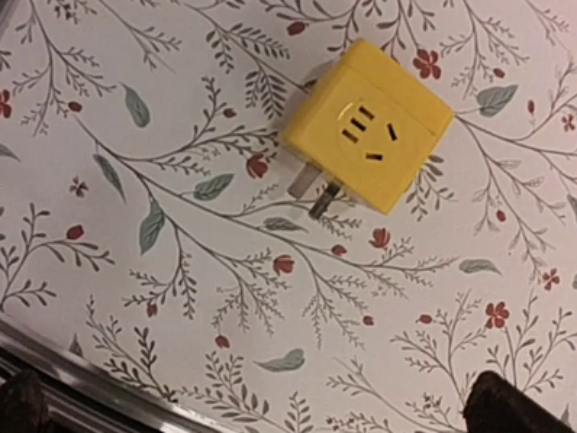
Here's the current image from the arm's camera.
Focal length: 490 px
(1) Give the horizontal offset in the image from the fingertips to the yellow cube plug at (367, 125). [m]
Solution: It's 0.048 m to the right.
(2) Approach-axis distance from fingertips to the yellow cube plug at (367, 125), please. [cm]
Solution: Estimated 13.6 cm.
